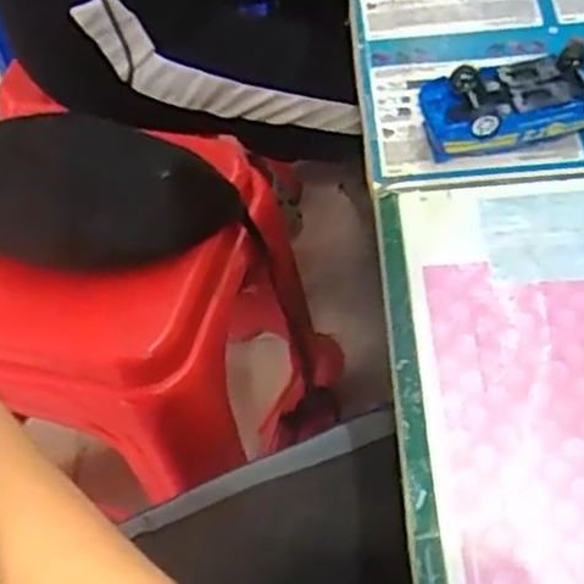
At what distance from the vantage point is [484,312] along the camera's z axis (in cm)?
46.9

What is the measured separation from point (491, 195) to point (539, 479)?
19.8 cm

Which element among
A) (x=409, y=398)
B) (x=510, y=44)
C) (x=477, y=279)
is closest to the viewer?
(x=409, y=398)

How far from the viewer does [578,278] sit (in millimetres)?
484

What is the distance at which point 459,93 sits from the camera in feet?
1.786

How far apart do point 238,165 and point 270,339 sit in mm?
548

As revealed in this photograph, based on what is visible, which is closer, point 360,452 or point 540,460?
point 540,460

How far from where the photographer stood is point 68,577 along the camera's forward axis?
314mm

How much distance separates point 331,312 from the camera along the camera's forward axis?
4.544 feet

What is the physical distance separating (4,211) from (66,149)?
8.2cm

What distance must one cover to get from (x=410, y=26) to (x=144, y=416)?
1.347 feet

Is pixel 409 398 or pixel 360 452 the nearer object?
pixel 409 398

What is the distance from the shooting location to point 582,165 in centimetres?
53.5

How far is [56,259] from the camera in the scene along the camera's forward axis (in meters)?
0.787

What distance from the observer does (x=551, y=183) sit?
525mm

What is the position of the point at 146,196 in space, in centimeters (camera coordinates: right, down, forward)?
(-13.6, -9.0, 79.4)

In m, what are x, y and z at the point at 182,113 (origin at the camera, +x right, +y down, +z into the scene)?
(-0.128, -0.211, 0.991)

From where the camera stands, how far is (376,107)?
1.925 ft

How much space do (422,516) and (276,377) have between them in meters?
0.985

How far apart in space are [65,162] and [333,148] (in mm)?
350

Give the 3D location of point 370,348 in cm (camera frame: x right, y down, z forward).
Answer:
(13.0, 9.3, 135.6)

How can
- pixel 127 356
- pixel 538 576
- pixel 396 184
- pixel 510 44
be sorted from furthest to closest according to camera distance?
pixel 127 356 > pixel 510 44 > pixel 396 184 > pixel 538 576

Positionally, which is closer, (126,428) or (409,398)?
(409,398)
